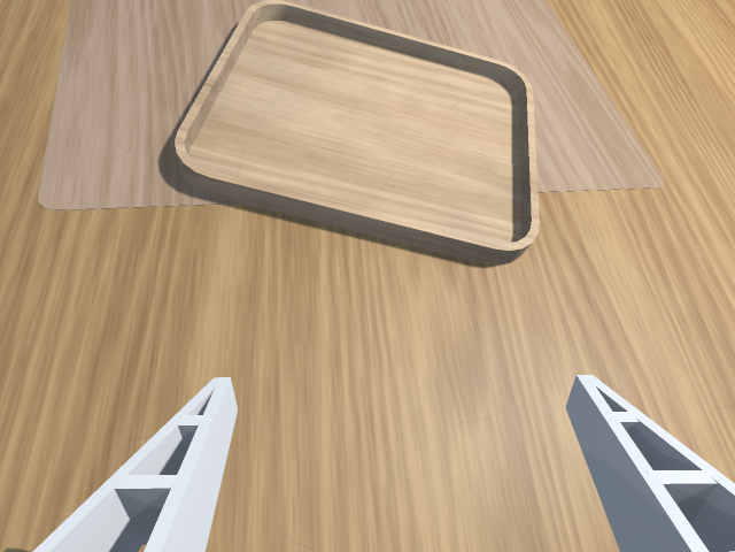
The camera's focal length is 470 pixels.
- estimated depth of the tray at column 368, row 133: 33.0 cm
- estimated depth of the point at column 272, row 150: 30.5 cm
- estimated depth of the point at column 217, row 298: 24.9 cm
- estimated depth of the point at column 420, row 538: 20.8 cm
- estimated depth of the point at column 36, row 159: 27.2 cm
